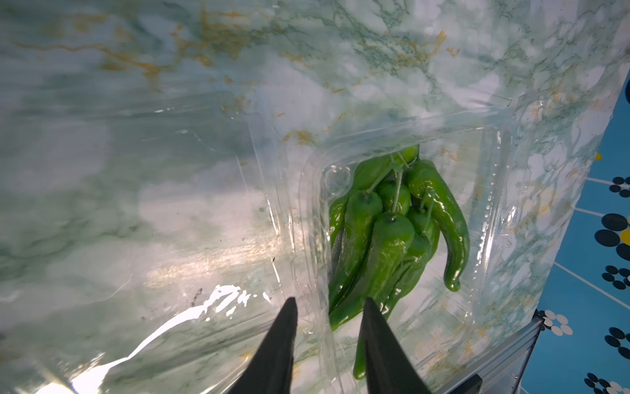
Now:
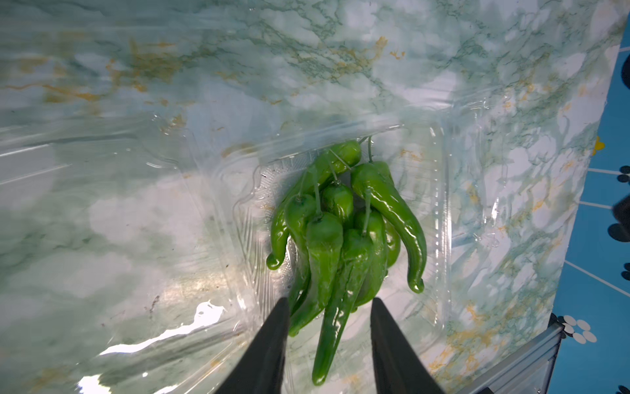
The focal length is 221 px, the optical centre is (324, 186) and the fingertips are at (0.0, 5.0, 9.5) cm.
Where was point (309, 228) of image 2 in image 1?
[378, 227]
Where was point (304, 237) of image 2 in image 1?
[366, 235]
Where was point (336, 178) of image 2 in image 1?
[397, 176]
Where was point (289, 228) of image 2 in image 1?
[345, 224]
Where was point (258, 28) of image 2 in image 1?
[331, 7]
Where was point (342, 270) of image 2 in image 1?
[397, 269]
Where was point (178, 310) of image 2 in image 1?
[219, 303]
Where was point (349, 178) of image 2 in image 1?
[403, 175]
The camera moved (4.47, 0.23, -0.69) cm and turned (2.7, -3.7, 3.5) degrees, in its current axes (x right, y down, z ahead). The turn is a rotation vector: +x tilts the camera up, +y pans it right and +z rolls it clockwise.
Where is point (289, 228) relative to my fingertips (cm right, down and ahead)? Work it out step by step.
Same point in image 1: (345, 224)
Lens distortion: small
Corrected for the turn = (345, 224) rotated by (-2.7, 3.7, -3.5) degrees = (362, 233)
Disparity in x = 362 − 289 = 73 px
Pixels from centre = 362 − 324 = 38 px
Depth = (focal length × move right − pixels from centre × move ahead) ÷ disparity = (221 × 4.47 − 38 × (-0.69)) ÷ 73 = (987.87 − (-26.22)) ÷ 73 = 1014.09 ÷ 73 = 13.9 cm
Right of the camera = (x − centre x) × depth ÷ focal length = (289 − 324) × 13.9 ÷ 221 = -2.2 cm
Down from the camera = (y − centre y) × depth ÷ focal length = (228 − 186) × 13.9 ÷ 221 = 2.6 cm
Offset = (right, down, depth) − fingertips = (-2.2, 2.6, 13.9) − (0.0, 5.0, 9.5) = (-2.2, -2.4, 4.4) cm
Would the fingertips close on that exact spot? no
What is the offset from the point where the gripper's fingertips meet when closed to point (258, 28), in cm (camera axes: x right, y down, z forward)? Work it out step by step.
Same point in image 1: (331, 7)
Lens distortion: small
Corrected for the turn = (331, 7) rotated by (-2.7, 3.7, -3.5) degrees = (335, 23)
Disparity in x = 335 − 258 = 77 px
Pixels from centre = 335 − 324 = 11 px
Depth = (focal length × move right − pixels from centre × move ahead) ÷ disparity = (221 × 4.47 − 11 × (-0.69)) ÷ 77 = (987.87 − (-7.59)) ÷ 77 = 995.46 ÷ 77 = 12.9 cm
Right of the camera ≈ -3.9 cm
Down from the camera ≈ -8.7 cm
Offset = (right, down, depth) − fingertips = (-3.9, -8.7, 12.9) − (0.0, 5.0, 9.5) = (-3.9, -13.7, 3.4) cm
Would the fingertips close on that exact spot? no
